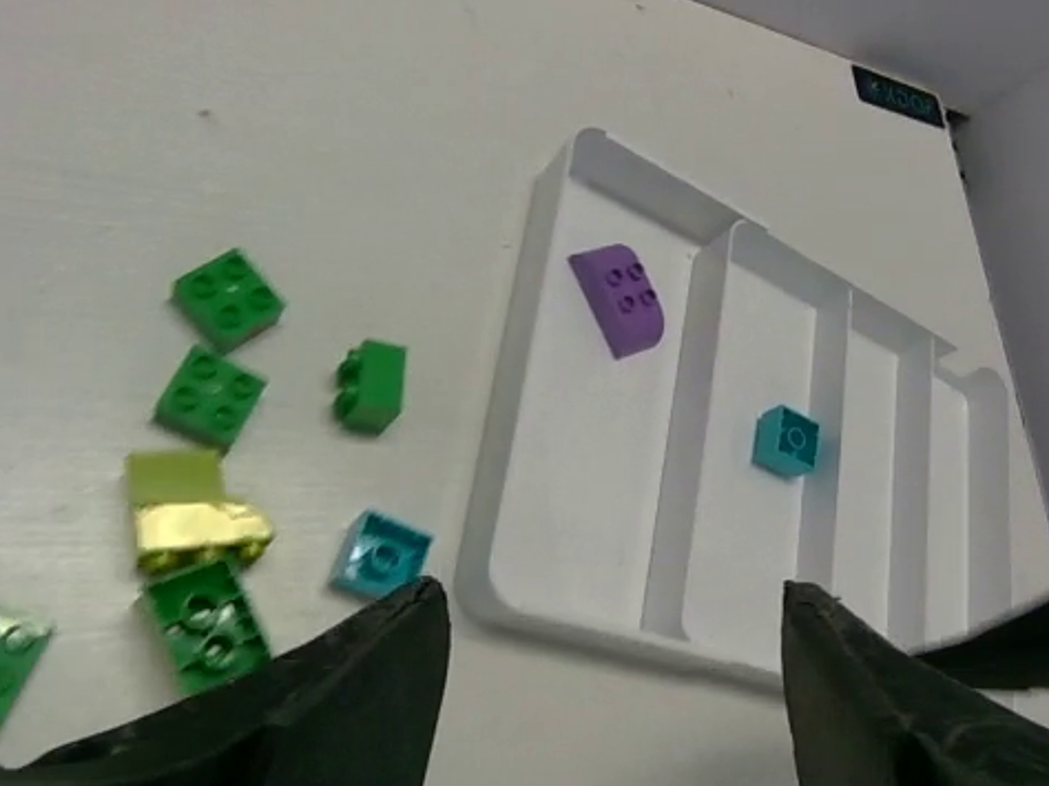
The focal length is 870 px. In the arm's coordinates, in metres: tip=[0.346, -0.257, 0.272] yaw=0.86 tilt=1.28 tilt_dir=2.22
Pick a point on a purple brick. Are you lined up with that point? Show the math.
Purple brick: pixel (611, 277)
Spot straight below the gripper: (270, 711)
Offset right in the picture ≈ 0.138 m
Offset up in the picture ≈ 0.235 m
Picture right, in the arm's axes = (cos(yaw), sin(yaw)) = (cos(0.86), sin(0.86)) = (0.652, 0.758)
Picture up, in the arm's axes = (-sin(yaw), cos(yaw)) = (-0.758, 0.652)
Move = offset right × picture right + offset up × picture up = 0.138 × (0.652, 0.758) + 0.235 × (-0.758, 0.652) = (-0.088, 0.258) m
Target = tip + move = (0.346, -0.257) + (-0.088, 0.258) = (0.258, 0.001) m
Length of the move = √((-0.088)² + 0.258²) = 0.273 m
Lined up (within 0.02 m)? 0.273 ≥ 0.02, so no
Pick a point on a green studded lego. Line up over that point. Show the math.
Green studded lego: pixel (372, 370)
Spot straight below the gripper: (270, 711)
Offset right in the picture ≈ 0.016 m
Offset up in the picture ≈ 0.143 m
Picture right, in the arm's axes = (cos(yaw), sin(yaw)) = (cos(0.86), sin(0.86)) = (0.652, 0.758)
Picture up, in the arm's axes = (-sin(yaw), cos(yaw)) = (-0.758, 0.652)
Move = offset right × picture right + offset up × picture up = 0.016 × (0.652, 0.758) + 0.143 × (-0.758, 0.652) = (-0.098, 0.105) m
Target = tip + move = (0.346, -0.257) + (-0.098, 0.105) = (0.248, -0.152) m
Length of the move = √((-0.098)² + 0.105²) = 0.144 m
Lined up to begin with (within 0.02 m)? 0.144 ≥ 0.02, so no
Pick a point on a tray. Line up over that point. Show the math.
Tray: pixel (627, 532)
Spot straight below the gripper: (270, 711)
Offset right in the picture ≈ 0.166 m
Offset up in the picture ≈ 0.102 m
Picture right, in the arm's axes = (cos(yaw), sin(yaw)) = (cos(0.86), sin(0.86)) = (0.652, 0.758)
Picture up, in the arm's axes = (-sin(yaw), cos(yaw)) = (-0.758, 0.652)
Move = offset right × picture right + offset up × picture up = 0.166 × (0.652, 0.758) + 0.102 × (-0.758, 0.652) = (0.031, 0.192) m
Target = tip + move = (0.346, -0.257) + (0.031, 0.192) = (0.377, -0.065) m
Length of the move = √(0.031² + 0.192²) = 0.194 m
Lined up to begin with (within 0.02 m)? 0.194 ≥ 0.02, so no
